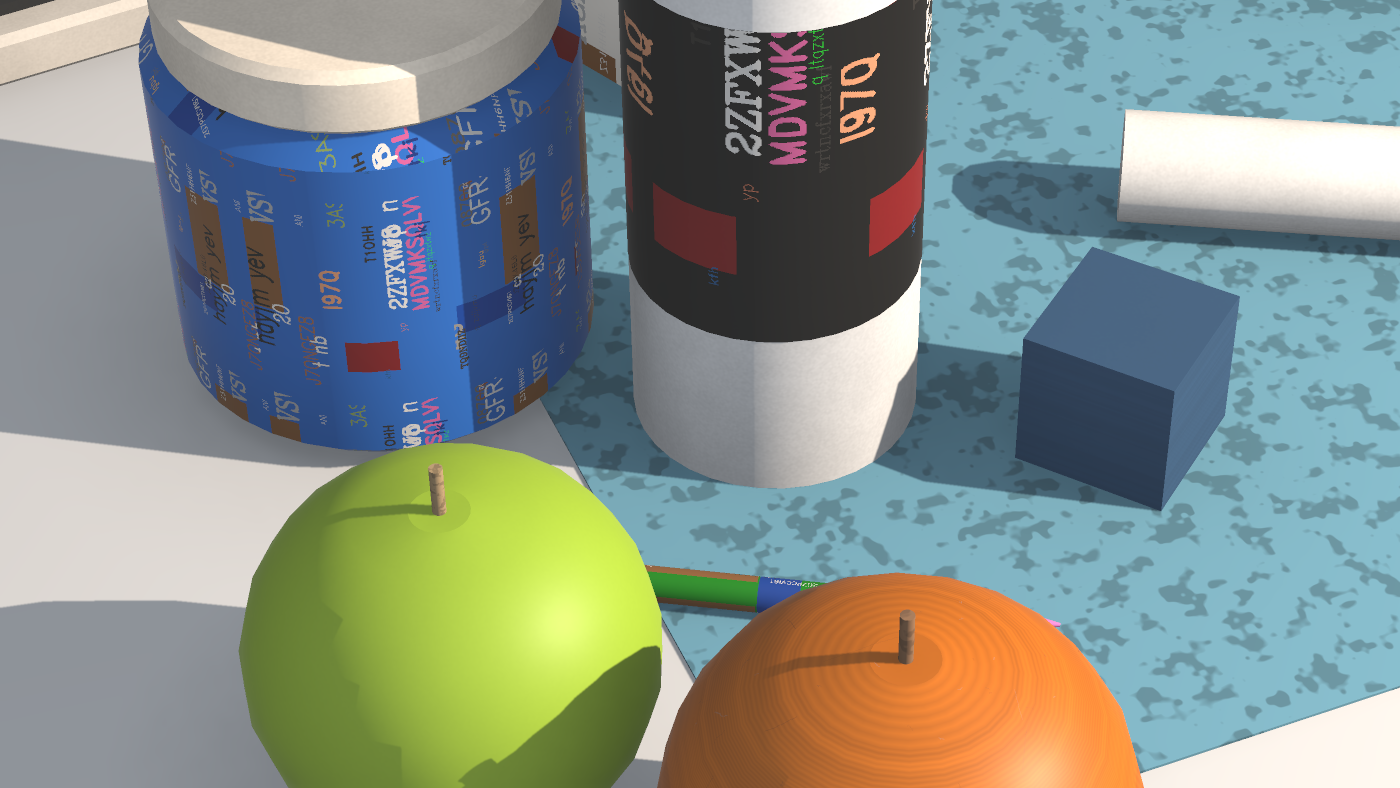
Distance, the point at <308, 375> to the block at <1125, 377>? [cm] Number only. 16.4
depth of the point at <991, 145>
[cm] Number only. 75.6
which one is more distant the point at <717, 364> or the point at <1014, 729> point at <717, 364>
